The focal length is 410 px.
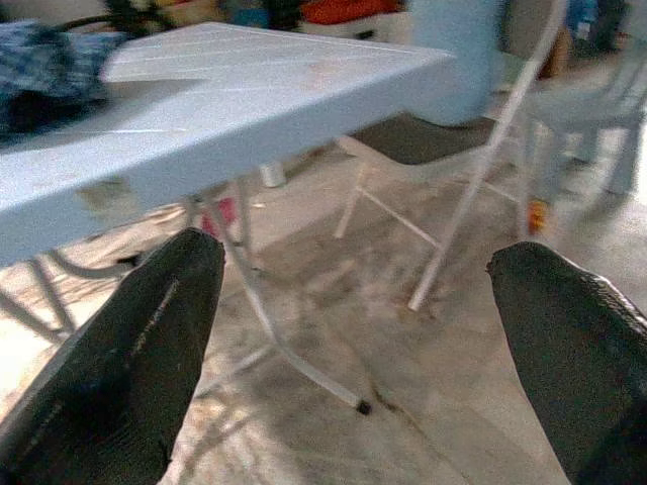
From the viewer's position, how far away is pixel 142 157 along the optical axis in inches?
12.25

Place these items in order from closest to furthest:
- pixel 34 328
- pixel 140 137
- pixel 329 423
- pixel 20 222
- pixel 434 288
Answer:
pixel 20 222 < pixel 140 137 < pixel 34 328 < pixel 329 423 < pixel 434 288

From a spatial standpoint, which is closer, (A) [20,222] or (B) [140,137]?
(A) [20,222]

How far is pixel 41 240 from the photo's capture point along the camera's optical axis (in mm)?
288

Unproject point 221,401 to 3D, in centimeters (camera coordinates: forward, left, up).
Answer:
(99.8, 24.5, -39.5)

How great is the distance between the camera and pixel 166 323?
0.068m

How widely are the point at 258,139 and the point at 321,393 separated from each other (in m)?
0.757

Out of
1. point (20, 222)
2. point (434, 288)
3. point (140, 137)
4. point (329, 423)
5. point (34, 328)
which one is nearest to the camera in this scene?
point (20, 222)

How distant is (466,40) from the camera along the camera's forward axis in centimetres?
94.5

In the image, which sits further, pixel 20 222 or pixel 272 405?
pixel 272 405

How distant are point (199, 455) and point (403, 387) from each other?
1.571 feet

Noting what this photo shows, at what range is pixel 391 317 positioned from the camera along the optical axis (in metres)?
1.111

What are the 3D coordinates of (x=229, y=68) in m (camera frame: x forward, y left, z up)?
(0.533, 0.120, 0.222)

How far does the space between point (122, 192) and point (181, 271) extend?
263 mm

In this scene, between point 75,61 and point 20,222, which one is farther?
point 75,61

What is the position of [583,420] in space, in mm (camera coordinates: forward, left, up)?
(69, -44, -30)

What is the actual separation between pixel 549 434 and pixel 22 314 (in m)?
0.801

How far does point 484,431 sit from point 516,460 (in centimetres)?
7.1

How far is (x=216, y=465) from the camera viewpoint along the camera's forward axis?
0.882 meters

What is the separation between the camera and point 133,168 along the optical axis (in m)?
0.304

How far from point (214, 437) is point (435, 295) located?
26.29 inches

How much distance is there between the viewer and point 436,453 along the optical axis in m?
0.835

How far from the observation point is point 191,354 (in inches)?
3.10
